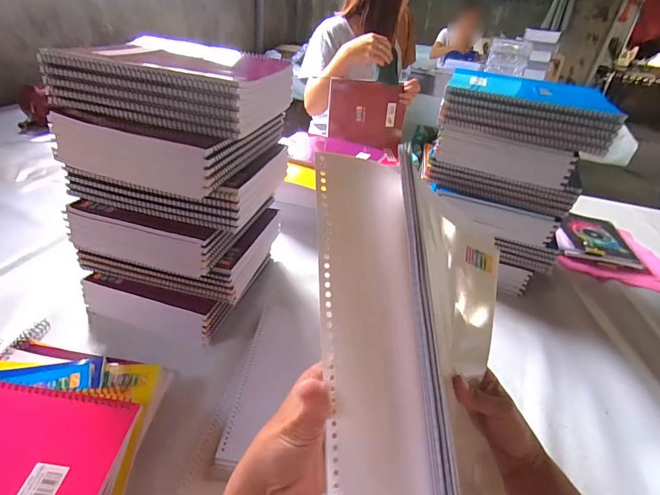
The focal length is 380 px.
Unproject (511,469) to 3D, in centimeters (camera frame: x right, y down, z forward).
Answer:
(16.0, 19.7, 33.5)

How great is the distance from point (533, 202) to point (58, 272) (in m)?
0.817

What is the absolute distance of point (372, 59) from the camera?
106.0 cm

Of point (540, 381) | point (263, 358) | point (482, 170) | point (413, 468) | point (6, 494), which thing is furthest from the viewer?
point (482, 170)

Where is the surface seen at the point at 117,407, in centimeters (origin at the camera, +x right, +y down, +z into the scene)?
(-20.9, 15.7, 37.2)

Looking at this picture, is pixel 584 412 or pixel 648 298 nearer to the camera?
pixel 584 412

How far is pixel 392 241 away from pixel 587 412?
461 mm

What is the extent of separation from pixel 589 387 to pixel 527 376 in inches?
3.36

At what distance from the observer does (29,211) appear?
31.20 inches

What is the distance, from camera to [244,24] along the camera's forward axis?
8.143ft

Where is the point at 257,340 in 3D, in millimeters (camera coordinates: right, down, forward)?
(-102, 131, 534)

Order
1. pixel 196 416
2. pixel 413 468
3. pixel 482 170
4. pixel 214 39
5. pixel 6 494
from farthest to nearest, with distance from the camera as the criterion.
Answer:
pixel 214 39
pixel 482 170
pixel 196 416
pixel 6 494
pixel 413 468

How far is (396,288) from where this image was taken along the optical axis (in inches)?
10.03

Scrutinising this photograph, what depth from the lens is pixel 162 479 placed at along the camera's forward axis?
394 millimetres

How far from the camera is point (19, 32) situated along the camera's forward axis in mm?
1296

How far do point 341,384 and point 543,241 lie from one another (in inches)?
22.09

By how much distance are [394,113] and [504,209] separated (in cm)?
62.6

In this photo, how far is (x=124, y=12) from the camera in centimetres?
153.9

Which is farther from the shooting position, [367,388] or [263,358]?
[263,358]

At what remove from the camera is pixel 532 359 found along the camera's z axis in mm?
599

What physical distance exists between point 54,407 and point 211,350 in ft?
0.669

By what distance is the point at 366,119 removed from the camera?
1.170 meters

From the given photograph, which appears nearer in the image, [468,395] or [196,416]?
[468,395]
